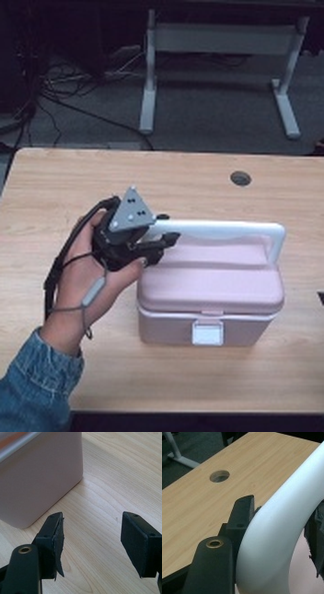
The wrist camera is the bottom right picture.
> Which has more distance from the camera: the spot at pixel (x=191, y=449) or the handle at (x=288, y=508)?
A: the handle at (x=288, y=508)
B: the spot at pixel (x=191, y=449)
B
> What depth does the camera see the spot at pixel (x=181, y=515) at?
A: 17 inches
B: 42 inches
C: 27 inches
A
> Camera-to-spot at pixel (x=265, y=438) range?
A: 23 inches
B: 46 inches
A
